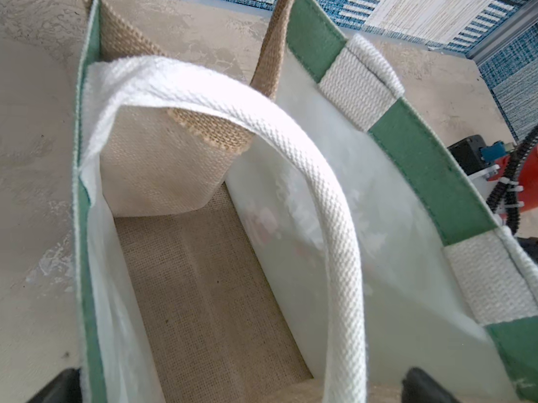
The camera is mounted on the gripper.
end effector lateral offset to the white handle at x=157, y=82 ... Left 1.1 inches.
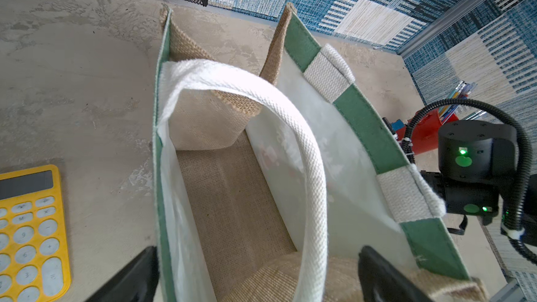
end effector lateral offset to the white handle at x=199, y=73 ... Left 1.3 inches.
